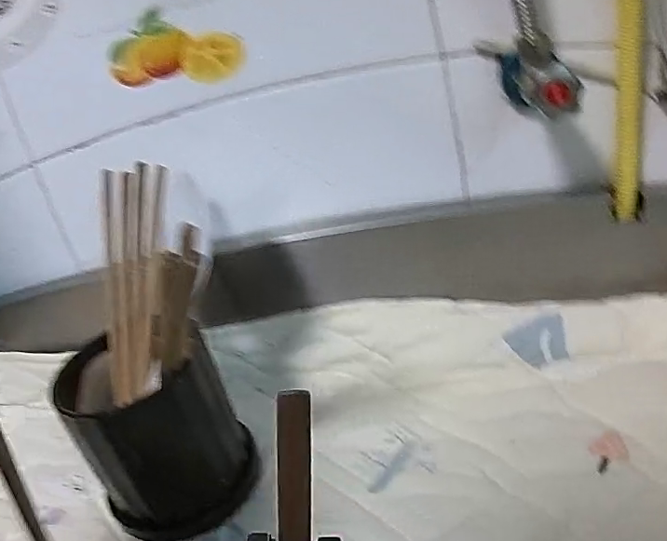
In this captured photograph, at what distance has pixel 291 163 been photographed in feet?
1.387

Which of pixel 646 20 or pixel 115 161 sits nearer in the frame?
pixel 646 20

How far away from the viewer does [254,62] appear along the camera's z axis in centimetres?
38.9

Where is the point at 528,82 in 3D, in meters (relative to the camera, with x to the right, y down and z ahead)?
(0.117, -0.118, 0.321)

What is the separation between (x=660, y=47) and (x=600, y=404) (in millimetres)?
255

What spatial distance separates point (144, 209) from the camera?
38.5 cm

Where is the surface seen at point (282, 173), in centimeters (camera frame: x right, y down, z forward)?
(-3.7, -7.4, 42.7)

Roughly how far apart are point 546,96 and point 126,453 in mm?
318

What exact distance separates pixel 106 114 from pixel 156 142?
4.6 centimetres

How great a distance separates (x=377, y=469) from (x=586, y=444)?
13.7 centimetres

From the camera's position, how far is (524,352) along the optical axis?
0.394 metres

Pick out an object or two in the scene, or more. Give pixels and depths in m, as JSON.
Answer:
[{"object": "holder", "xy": [164, 443], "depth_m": 0.302}, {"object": "darker chopstick", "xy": [292, 463], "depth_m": 0.118}, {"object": "yellow hose", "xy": [627, 34], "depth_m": 0.331}]

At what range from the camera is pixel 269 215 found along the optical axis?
17.49 inches

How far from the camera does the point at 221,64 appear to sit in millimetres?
390

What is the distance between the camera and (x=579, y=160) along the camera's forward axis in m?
0.399

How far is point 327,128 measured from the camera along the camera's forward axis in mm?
408

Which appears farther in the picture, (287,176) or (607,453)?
(287,176)
